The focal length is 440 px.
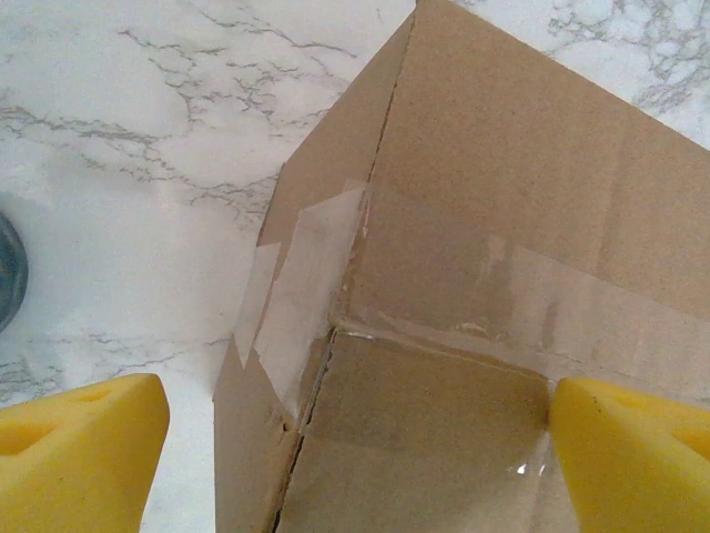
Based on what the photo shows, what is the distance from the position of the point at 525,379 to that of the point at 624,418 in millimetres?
20

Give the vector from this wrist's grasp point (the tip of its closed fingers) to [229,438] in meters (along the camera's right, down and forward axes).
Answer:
(-0.040, 0.025, 0.041)

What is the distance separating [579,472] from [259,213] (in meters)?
0.19

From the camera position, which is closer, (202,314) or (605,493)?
(605,493)

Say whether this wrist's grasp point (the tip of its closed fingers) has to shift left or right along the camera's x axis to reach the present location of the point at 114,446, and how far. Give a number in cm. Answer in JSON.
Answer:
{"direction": "left", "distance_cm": 4.4}

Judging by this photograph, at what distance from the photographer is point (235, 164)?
23.1cm

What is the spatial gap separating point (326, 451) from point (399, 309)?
28 millimetres

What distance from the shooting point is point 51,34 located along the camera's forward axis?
0.20 meters

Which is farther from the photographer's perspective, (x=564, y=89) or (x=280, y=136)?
(x=280, y=136)

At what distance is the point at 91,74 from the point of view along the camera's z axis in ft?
0.68

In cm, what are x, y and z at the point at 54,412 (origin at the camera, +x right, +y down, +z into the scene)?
(-5.1, 2.5, 7.3)

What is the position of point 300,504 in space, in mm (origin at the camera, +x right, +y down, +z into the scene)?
(-9, 42, 76)

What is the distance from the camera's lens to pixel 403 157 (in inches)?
3.14

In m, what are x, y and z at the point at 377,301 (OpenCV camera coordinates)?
(0.004, 0.007, 0.078)

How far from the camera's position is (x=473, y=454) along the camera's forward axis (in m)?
0.09

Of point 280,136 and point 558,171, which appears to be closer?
point 558,171

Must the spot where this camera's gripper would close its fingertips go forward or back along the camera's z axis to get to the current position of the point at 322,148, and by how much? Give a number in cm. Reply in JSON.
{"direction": "forward", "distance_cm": 4.1}

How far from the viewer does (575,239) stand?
93 millimetres

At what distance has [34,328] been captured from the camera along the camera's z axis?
0.20 m

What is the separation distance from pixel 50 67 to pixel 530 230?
0.752 ft

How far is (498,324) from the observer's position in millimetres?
86

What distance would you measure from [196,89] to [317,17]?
0.08 meters

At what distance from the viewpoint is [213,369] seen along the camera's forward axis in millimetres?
228

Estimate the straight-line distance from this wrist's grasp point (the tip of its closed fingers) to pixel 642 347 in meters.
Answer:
0.07

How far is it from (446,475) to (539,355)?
31 millimetres
